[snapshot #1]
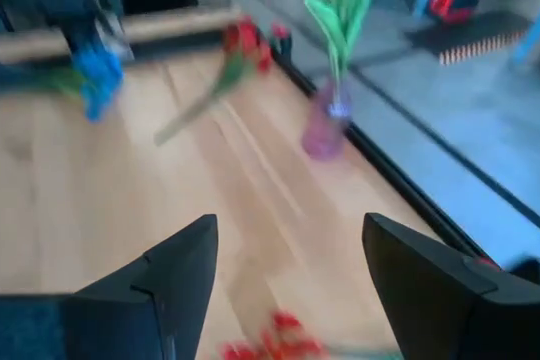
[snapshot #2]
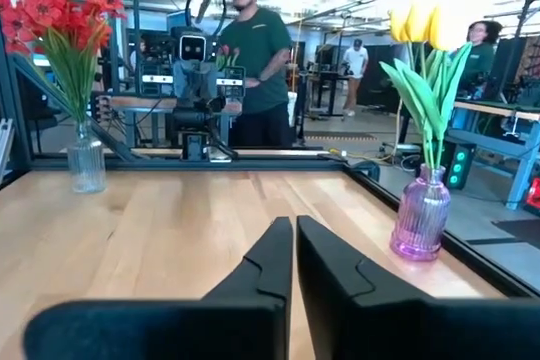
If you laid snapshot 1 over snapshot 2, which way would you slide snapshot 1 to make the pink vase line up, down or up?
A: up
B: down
B

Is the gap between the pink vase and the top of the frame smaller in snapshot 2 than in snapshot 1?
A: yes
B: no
B

